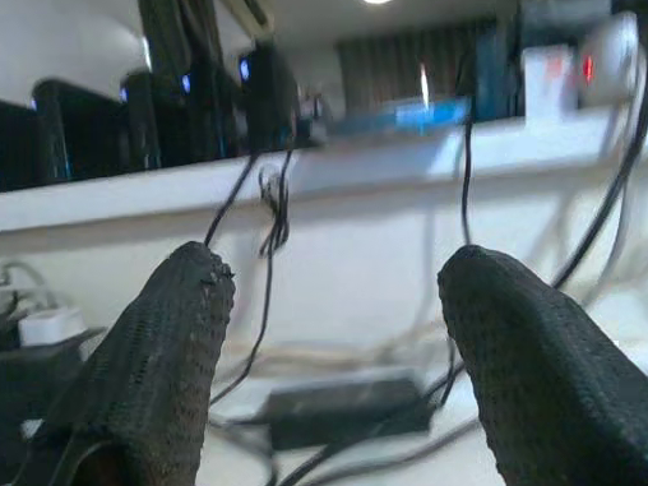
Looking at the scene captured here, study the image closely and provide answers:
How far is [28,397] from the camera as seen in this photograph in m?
0.38

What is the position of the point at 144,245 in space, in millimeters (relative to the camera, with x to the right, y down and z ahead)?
(-170, 3, 482)

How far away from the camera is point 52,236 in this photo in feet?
1.61

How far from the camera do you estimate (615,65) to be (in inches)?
16.31

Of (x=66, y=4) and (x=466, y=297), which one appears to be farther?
(x=66, y=4)

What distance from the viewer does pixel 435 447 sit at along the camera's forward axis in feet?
1.27

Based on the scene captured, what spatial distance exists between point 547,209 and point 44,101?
1.599 ft

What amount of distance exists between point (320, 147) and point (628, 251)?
0.895ft

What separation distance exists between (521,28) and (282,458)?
0.42m

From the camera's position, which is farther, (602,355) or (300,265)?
(300,265)

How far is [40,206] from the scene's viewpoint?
472mm

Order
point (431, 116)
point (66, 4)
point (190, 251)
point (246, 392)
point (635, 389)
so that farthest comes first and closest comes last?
point (66, 4) > point (246, 392) > point (431, 116) > point (190, 251) > point (635, 389)

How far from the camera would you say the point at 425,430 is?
1.344ft

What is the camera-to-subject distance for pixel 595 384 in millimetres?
63

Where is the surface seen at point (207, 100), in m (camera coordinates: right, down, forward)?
(-0.115, -0.141, 0.503)

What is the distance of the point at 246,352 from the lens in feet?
1.55

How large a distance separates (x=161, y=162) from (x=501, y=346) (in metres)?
0.49

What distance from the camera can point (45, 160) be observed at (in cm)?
50.5

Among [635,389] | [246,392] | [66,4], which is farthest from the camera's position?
[66,4]

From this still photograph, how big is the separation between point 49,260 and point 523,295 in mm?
516

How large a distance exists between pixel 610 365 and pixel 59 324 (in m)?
0.43

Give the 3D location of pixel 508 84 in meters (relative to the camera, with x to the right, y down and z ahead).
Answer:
(0.167, -0.143, 0.473)
